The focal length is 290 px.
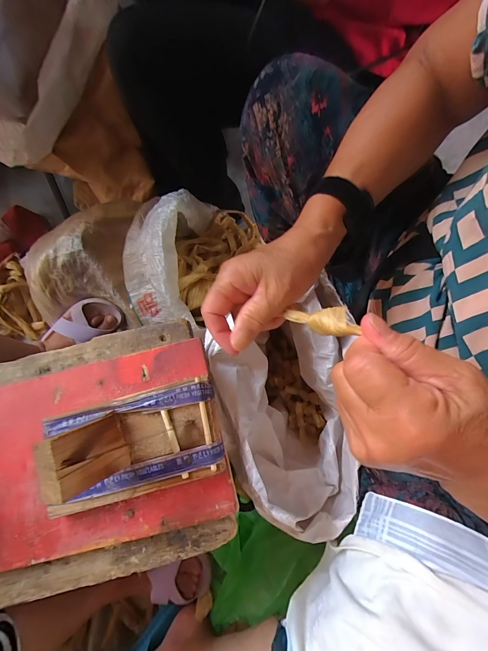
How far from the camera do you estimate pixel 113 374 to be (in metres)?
0.299

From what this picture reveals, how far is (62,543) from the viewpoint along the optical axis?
26.8 cm

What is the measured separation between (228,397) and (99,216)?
1.475 ft

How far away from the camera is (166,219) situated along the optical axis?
48.5 centimetres

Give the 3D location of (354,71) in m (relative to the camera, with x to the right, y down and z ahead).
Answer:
(0.155, -0.356, 0.409)

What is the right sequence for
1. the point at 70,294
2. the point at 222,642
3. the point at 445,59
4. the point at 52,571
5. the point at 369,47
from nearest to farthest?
1. the point at 445,59
2. the point at 52,571
3. the point at 369,47
4. the point at 222,642
5. the point at 70,294

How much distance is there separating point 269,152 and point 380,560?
1.598 feet

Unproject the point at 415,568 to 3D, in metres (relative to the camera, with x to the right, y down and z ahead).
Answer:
(0.170, 0.241, 0.289)

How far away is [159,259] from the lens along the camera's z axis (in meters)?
0.484

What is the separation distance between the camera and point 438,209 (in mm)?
297

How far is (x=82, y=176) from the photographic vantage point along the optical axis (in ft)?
1.849

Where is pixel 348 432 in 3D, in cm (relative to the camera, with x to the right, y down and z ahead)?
(6.6, 6.7, 18.3)

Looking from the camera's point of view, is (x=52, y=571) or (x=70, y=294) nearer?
(x=52, y=571)

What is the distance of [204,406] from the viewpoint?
266 millimetres

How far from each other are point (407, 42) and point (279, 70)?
8.32 inches

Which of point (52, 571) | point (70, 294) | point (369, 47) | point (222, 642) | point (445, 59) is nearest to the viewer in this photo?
point (445, 59)

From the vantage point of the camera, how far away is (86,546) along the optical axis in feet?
0.874

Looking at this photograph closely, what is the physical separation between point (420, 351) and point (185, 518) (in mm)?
245

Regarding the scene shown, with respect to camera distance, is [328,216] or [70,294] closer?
[328,216]

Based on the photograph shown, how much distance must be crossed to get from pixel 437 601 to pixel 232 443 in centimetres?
26.9

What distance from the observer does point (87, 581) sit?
27.1 cm

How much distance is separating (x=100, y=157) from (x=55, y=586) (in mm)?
651

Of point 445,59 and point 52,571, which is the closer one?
point 445,59
